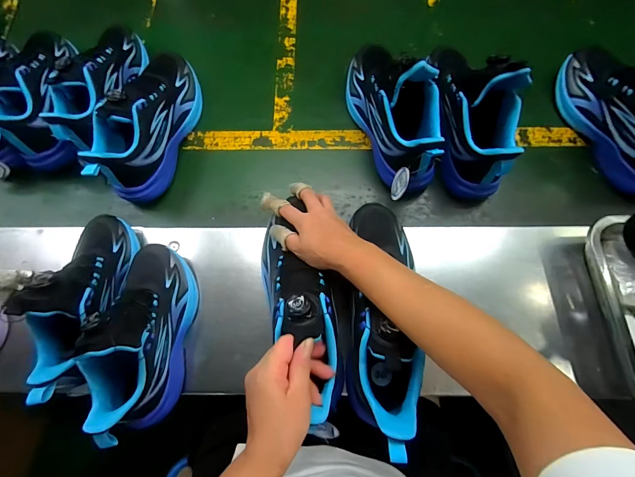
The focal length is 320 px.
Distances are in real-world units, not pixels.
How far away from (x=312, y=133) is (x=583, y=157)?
0.49 m

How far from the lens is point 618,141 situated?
1.693 feet

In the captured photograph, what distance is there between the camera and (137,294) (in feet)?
1.29

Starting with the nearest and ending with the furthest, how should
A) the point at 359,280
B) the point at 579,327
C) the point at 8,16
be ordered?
the point at 359,280, the point at 579,327, the point at 8,16

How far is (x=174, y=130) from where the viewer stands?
1.732 feet

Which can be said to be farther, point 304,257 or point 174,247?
point 174,247

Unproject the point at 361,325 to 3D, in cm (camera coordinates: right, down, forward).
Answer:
(4.8, 9.4, 34.0)

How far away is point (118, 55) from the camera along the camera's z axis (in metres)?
0.55

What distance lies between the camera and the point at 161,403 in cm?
38.8

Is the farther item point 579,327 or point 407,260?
point 579,327

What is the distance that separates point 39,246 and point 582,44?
0.99 metres

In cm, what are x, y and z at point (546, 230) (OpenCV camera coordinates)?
(34.8, -1.2, 48.1)

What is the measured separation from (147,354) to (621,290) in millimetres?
619

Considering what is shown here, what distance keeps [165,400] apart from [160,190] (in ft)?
1.05

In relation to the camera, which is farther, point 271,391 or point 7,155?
point 7,155

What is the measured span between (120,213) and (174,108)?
0.20 m

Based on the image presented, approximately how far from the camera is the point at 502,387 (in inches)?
9.71

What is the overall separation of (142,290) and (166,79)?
364mm

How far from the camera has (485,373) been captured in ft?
0.84

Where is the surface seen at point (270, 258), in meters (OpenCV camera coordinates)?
(-0.063, 0.027, 0.429)

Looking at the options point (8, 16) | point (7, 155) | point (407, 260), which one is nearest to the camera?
point (407, 260)

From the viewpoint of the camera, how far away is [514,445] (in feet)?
0.79

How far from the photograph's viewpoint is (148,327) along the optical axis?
0.36 metres
